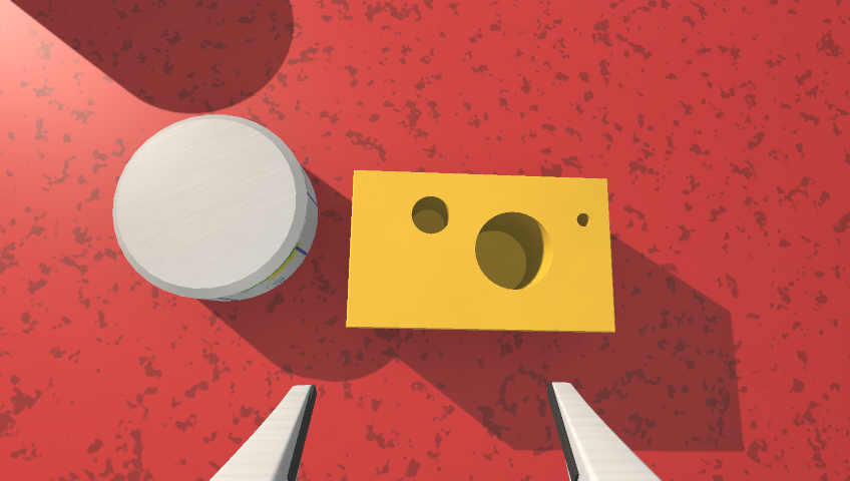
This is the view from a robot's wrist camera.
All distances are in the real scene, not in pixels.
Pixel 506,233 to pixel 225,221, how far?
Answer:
134 mm
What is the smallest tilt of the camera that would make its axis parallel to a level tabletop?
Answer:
80 deg
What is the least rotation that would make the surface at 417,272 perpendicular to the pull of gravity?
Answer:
0 deg
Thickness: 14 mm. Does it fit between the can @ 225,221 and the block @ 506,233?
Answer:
Yep
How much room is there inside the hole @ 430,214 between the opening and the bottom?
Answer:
24 mm
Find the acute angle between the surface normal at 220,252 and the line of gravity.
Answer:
0 deg
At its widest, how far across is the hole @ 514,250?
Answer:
33 mm
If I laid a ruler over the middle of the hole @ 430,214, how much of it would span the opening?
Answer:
16 mm
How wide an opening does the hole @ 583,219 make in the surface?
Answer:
6 mm
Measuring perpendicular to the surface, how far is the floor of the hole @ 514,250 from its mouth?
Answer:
41 mm
